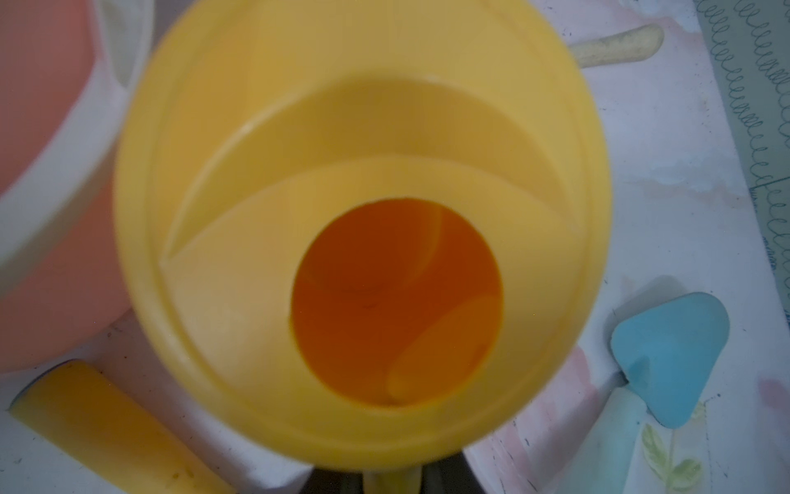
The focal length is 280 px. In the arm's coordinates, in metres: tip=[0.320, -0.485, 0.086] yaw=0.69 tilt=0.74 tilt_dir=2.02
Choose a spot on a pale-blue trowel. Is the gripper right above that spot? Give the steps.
Pale-blue trowel: pixel (668, 343)
Going straight down, the gripper lands at: (363, 362)
Error right in the image: about 0.217 m
Error up in the image: about 0.007 m
Image right, in the arm's axes = (cos(yaw), sin(yaw)) = (cos(0.69), sin(0.69)) = (0.771, 0.637)
Image up, in the arm's axes = (-sin(yaw), cos(yaw)) = (-0.637, 0.771)
Move = error right * image right + error up * image up = 0.217 * (0.771, 0.637) + 0.007 * (-0.637, 0.771) = (0.163, 0.144) m
Goal = tip + move = (0.320, -0.485) + (0.163, 0.144) = (0.483, -0.341) m
Distance to move = sqrt(0.163^2 + 0.144^2) = 0.217 m
Lined up (within 0.02 m)? 0.217 >= 0.02, so no
